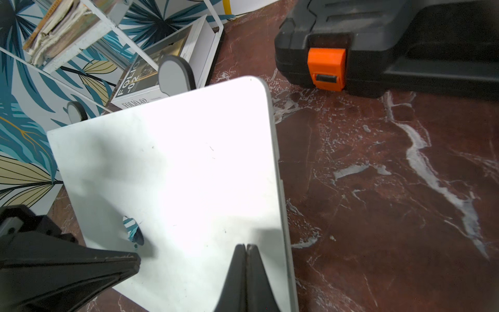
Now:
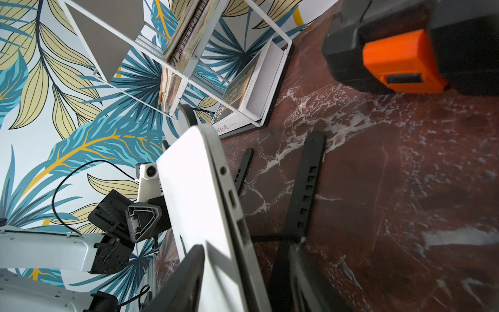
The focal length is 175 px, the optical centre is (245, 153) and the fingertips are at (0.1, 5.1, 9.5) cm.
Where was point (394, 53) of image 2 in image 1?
[327, 59]
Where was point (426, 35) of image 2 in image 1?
[346, 53]
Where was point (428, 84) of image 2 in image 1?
[337, 84]
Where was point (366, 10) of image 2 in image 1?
[314, 24]
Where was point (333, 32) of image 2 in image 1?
[287, 32]
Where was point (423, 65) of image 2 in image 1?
[340, 71]
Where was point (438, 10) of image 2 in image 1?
[356, 40]
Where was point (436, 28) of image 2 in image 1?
[353, 50]
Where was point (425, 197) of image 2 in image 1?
[333, 152]
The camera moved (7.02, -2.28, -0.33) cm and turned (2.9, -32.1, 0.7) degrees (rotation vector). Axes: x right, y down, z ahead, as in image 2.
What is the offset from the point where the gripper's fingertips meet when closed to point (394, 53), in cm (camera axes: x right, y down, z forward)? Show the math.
Same point in image 1: (327, 59)
Lens distortion: small
Without the rotation = (327, 59) rotated by (-2.9, 32.1, -0.7) degrees = (505, 12)
Parallax in x = 505 - 394 = 111 px
Pixels from centre = 505 - 245 = 260 px
Depth = (focal length * move right - pixels from centre * move ahead) / parallax = (175 * 7.02 - 260 * (-0.33)) / 111 = (1228.5 - (-85.8)) / 111 = 1314.3 / 111 = 11.8 cm
Right of the camera: about 10.0 cm
Down from the camera: about -6.2 cm
Offset = (right, down, depth) - fingertips = (10.0, -6.2, 11.8) - (0.1, 5.1, 9.5) = (9.9, -11.3, 2.3) cm
Would the fingertips close on that exact spot? no
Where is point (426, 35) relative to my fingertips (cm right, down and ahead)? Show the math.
Same point in image 1: (346, 53)
Lens distortion: small
Without the rotation = (346, 53) rotated by (-2.9, 32.1, -0.7) degrees = (559, -13)
Parallax in x = 559 - 426 = 133 px
Pixels from centre = 559 - 245 = 314 px
Depth = (focal length * move right - pixels from centre * move ahead) / parallax = (175 * 7.02 - 314 * (-0.33)) / 133 = (1228.5 - (-103.62)) / 133 = 1332.12 / 133 = 10.0 cm
Right of the camera: about 10.4 cm
Down from the camera: about -6.3 cm
Offset = (right, down, depth) - fingertips = (10.4, -6.3, 10.0) - (0.1, 5.1, 9.5) = (10.3, -11.4, 0.5) cm
Would the fingertips close on that exact spot? no
